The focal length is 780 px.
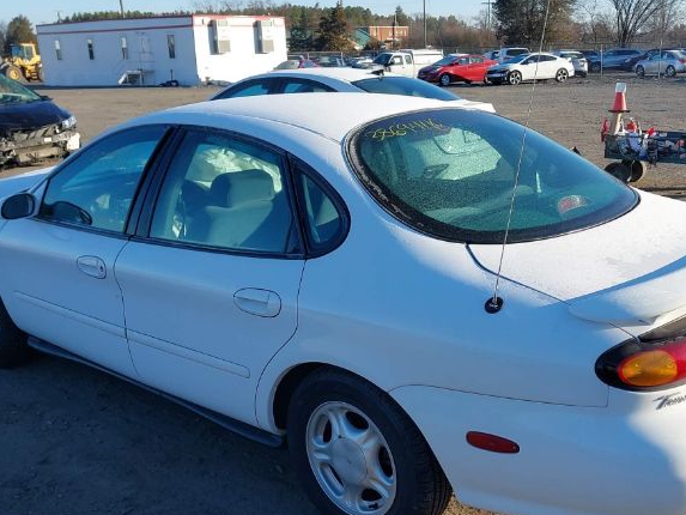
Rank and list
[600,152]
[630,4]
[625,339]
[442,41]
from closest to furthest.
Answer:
1. [625,339]
2. [600,152]
3. [630,4]
4. [442,41]

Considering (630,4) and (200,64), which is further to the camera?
(200,64)

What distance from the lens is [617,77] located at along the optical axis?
41.0 metres

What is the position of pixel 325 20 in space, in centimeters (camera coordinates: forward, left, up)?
(7259, 158, 2165)

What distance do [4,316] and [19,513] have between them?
161 centimetres

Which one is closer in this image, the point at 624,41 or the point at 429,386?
the point at 429,386

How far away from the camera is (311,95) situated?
404 centimetres

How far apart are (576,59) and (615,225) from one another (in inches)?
1591

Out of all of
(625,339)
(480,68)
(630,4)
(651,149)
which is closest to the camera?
(625,339)

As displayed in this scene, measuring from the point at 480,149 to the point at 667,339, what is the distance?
147cm

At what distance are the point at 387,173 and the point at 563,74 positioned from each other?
3856cm

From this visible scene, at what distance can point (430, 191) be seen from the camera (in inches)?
118

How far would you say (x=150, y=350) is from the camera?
3.60 m

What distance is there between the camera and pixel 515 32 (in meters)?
8.77

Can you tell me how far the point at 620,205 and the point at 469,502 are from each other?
1435 mm

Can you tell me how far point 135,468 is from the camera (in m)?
3.69

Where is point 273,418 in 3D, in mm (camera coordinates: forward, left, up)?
(3167, 280, -654)

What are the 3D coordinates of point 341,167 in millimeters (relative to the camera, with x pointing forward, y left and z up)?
(3001, 3, 345)

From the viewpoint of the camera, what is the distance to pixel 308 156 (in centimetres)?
309

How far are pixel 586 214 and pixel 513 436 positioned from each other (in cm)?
107

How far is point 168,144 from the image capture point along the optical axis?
366 cm

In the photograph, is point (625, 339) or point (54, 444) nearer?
point (625, 339)

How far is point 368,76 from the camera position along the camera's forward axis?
9.65 meters
